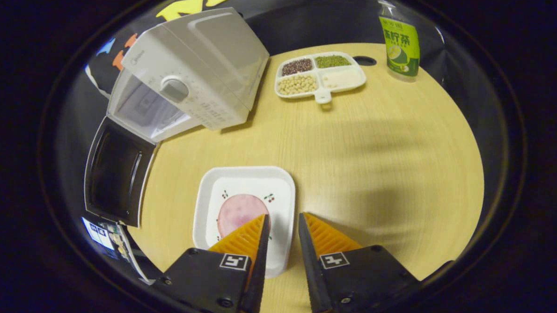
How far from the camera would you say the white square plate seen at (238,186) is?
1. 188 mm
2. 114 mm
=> 1
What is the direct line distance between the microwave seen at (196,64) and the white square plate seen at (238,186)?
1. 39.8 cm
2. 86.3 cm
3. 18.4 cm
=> 3
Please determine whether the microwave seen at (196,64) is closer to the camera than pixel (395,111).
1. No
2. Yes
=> 2
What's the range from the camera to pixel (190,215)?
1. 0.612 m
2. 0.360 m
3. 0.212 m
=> 3
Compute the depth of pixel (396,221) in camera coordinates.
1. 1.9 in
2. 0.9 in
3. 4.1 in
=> 3
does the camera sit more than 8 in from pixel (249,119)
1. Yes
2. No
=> 1
